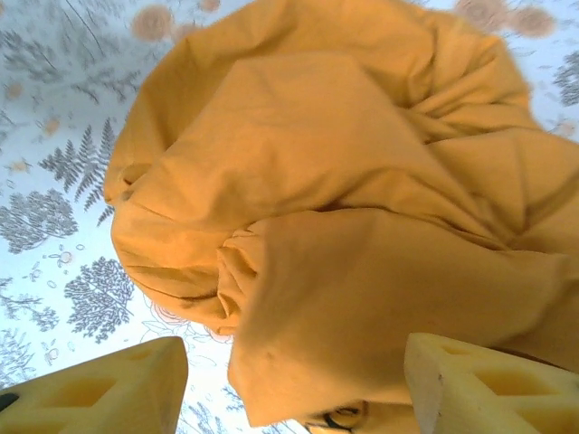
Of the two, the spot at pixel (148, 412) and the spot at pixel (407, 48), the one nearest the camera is the spot at pixel (148, 412).
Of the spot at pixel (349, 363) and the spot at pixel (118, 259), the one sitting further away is the spot at pixel (118, 259).
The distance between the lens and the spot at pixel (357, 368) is 6.4 inches.
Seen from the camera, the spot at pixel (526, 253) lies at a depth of 6.9 inches.
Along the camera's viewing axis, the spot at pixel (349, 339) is 6.6 inches out.
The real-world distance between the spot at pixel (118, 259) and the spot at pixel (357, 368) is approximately 7.9 inches.
